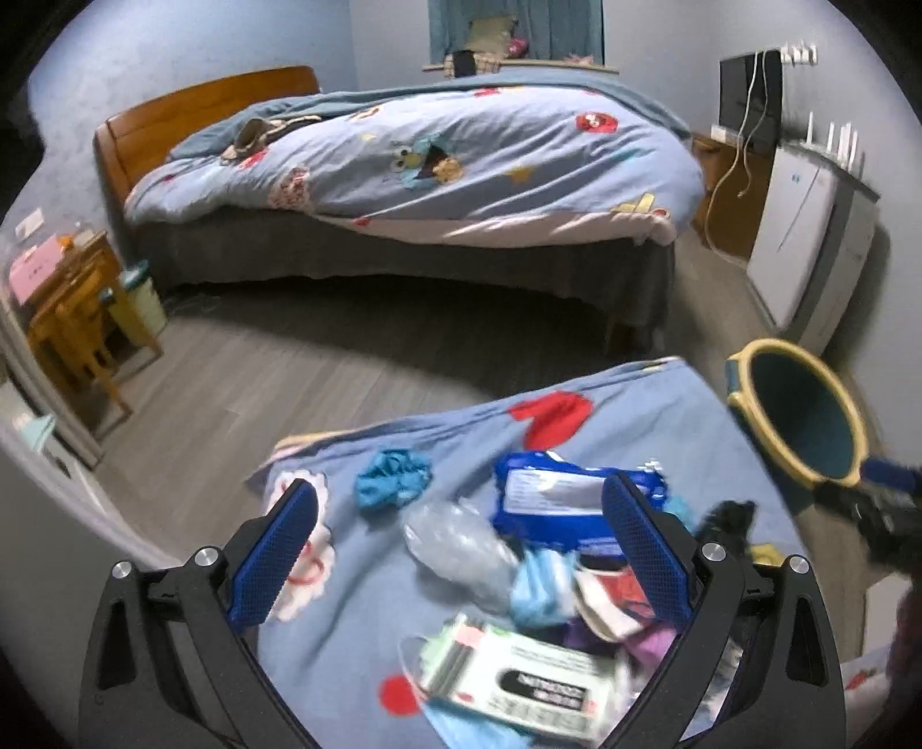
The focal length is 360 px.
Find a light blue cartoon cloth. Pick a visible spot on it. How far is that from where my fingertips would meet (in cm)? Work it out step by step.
Where the fingertips would meet: pixel (460, 472), depth ~ 13.1 cm
Light blue cartoon cloth: pixel (395, 477), depth ~ 28.9 cm
Ahead = object depth - fingertip depth = 28.9 - 13.1 = 15.8 cm
Right of the fingertips ~ -5.5 cm
Down from the fingertips ~ 4.7 cm
Total distance = sqrt(ahead**2 + right**2 + down**2) = sqrt(15.8**2 + (-5.5)**2 + 4.7**2) = 17.4 cm
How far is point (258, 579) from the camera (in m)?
0.07
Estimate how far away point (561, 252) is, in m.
0.59
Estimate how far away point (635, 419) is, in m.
0.34
